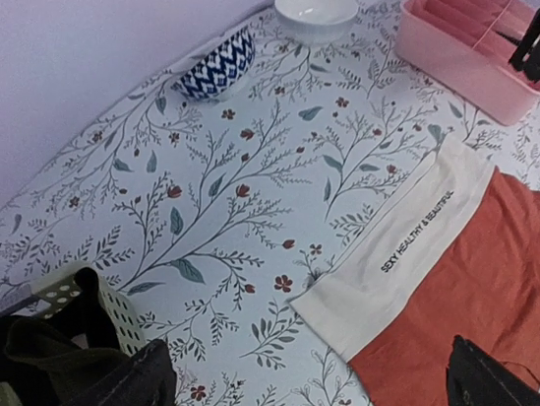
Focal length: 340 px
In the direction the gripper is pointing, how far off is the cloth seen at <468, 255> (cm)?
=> 20 cm
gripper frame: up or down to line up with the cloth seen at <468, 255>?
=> down
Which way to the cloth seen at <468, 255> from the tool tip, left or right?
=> right
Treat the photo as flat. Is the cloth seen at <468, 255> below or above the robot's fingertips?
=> above
